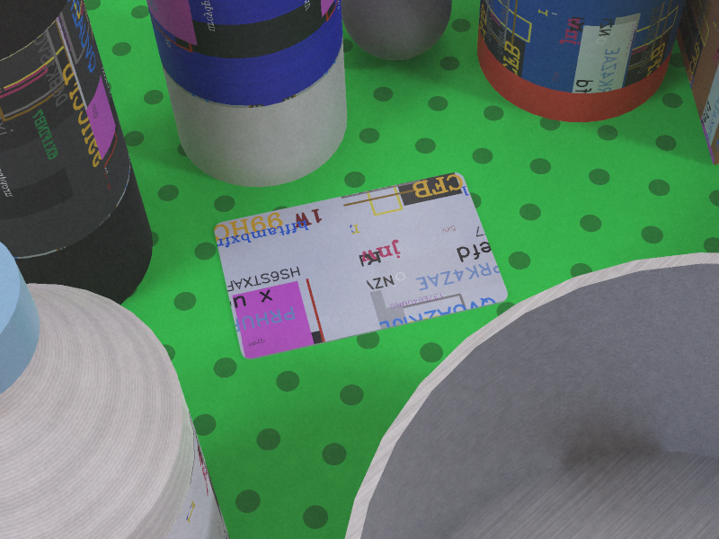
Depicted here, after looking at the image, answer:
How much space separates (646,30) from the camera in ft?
1.264

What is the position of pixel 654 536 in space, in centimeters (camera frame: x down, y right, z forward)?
(7.3, 8.1, 32.6)

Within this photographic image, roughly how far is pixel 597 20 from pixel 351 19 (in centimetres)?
8.7

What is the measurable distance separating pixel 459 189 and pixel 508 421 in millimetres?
120

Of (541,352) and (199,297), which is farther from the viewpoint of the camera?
(199,297)

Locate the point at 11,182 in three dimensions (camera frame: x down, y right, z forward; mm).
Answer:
(-23, -92, 314)

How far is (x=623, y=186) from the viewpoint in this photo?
400mm

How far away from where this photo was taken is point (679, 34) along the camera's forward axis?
43.3cm

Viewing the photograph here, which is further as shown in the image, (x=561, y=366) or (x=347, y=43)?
(x=347, y=43)

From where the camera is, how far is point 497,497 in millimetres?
334

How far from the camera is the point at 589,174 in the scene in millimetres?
403

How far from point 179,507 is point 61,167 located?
0.391 ft

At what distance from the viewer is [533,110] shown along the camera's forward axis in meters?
0.417

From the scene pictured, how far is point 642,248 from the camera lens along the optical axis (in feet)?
1.264

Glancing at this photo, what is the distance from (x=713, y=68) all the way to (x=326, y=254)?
14.3 centimetres

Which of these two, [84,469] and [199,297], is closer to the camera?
[84,469]

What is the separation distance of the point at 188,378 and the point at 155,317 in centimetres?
2.5

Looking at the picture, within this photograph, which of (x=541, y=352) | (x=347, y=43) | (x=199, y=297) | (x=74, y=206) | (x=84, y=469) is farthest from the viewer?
(x=347, y=43)

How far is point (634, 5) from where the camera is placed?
37.3 centimetres

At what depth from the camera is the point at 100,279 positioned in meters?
0.363

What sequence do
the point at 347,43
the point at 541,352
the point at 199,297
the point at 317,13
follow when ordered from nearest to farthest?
the point at 541,352
the point at 317,13
the point at 199,297
the point at 347,43

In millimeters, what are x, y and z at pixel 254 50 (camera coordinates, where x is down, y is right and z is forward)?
(-65, -31, 351)
